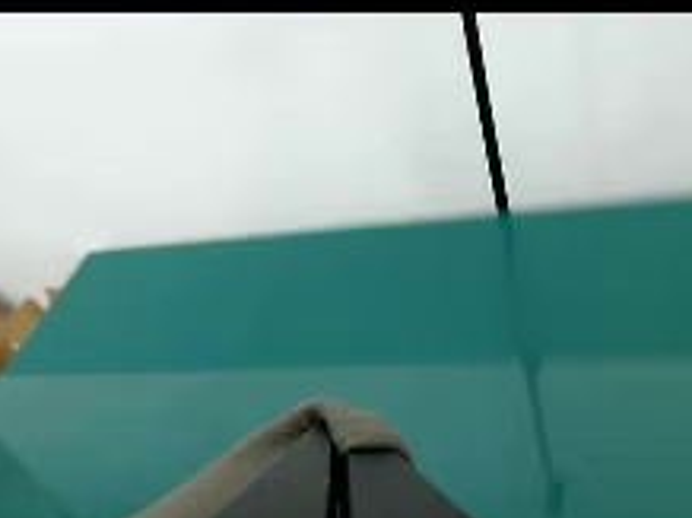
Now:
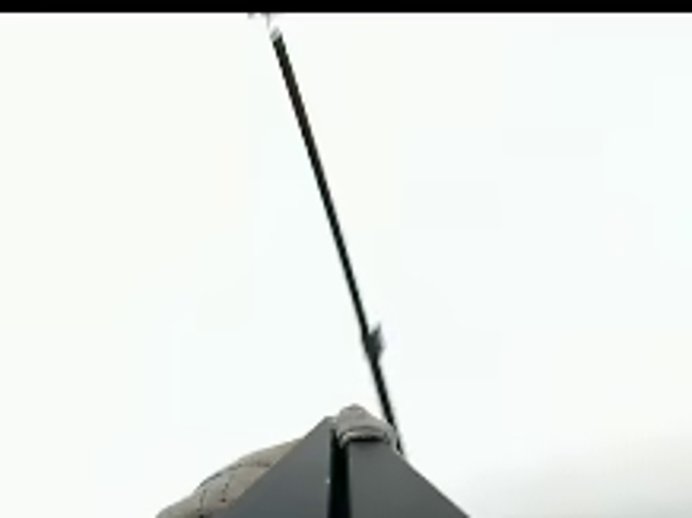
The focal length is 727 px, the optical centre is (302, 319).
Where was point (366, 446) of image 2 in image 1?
on the gripper
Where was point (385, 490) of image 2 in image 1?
on the gripper
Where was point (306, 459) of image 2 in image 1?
on the gripper
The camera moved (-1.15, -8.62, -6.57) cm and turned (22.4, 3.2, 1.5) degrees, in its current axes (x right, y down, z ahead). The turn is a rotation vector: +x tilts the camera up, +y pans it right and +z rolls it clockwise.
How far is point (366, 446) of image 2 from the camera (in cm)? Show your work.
In image 1: it moves with the camera, so can't triangulate
Estimated depth ≈ 17.6 cm
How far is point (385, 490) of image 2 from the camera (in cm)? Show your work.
In image 1: it moves with the camera, so can't triangulate
Estimated depth ≈ 15.1 cm
